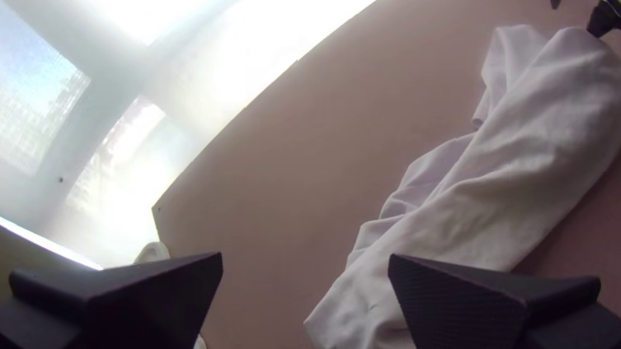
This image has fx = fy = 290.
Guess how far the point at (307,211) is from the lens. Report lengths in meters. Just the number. 0.365
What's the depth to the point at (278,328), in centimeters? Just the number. 30.1
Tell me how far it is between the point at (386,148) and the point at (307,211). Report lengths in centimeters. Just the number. 13.2
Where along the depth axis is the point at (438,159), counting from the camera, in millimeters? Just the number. 307
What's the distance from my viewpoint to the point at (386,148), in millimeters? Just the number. 359
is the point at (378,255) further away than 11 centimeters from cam yep
